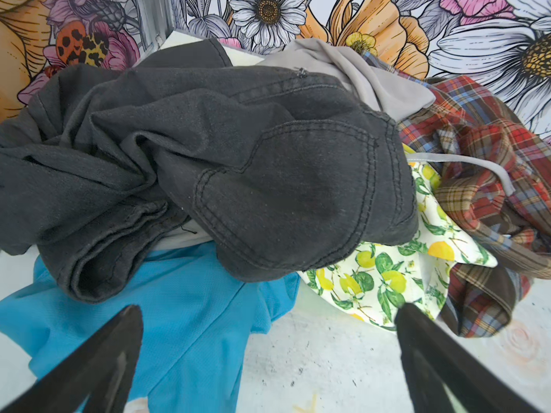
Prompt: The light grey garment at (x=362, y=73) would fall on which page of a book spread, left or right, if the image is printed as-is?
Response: Right

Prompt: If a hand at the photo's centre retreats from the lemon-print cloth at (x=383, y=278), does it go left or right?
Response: Left

